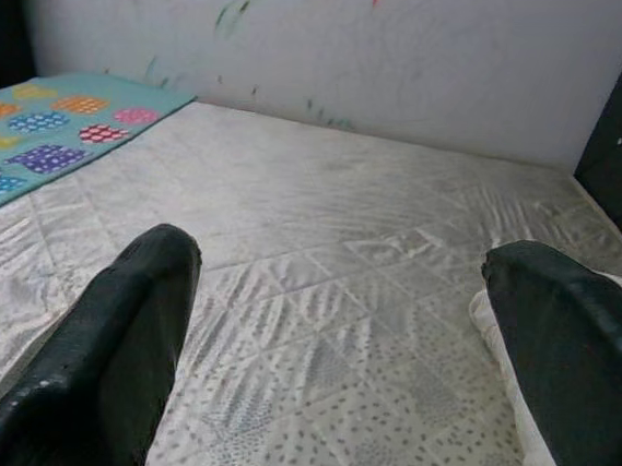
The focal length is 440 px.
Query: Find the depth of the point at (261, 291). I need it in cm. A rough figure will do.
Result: 72
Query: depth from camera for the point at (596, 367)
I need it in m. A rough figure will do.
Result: 0.07
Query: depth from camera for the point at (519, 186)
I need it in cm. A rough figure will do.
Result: 124
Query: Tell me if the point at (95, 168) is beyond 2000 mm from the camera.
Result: no
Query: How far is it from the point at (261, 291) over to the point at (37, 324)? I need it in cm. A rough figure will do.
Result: 32
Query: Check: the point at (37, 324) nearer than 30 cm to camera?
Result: no
